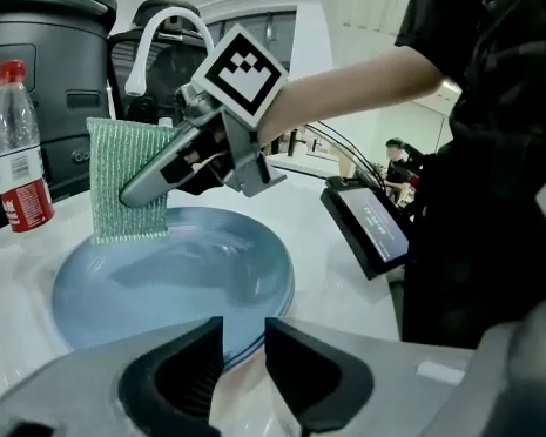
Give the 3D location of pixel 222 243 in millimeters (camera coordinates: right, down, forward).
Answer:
(-70, 35, 237)

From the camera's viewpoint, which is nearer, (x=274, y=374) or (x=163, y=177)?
(x=274, y=374)

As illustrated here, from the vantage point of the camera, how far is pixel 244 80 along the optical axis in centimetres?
12.2

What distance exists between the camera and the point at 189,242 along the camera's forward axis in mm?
228

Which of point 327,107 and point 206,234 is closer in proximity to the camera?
point 327,107

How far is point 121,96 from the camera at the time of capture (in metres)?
0.521

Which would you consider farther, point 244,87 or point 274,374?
point 244,87

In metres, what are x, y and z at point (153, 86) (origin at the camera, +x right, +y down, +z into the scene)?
(-0.502, -0.605, 0.581)

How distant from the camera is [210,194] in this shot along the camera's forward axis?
38.8 centimetres

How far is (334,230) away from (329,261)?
97 millimetres

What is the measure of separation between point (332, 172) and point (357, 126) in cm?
378.1

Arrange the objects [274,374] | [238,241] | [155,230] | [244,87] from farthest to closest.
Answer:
1. [238,241]
2. [155,230]
3. [244,87]
4. [274,374]

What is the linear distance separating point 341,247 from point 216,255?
0.200 meters

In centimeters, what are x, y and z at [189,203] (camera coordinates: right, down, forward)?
(-16.6, -3.2, 33.0)

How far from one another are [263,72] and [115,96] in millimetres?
858

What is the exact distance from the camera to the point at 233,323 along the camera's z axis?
125mm

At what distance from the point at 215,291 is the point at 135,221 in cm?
11.4

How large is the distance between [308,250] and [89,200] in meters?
0.377

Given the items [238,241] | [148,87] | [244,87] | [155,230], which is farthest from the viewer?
[148,87]

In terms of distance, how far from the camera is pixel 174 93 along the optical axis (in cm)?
65.9

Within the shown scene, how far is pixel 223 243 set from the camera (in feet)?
0.777

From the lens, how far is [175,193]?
348mm

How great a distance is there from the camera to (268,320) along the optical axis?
3.66 inches
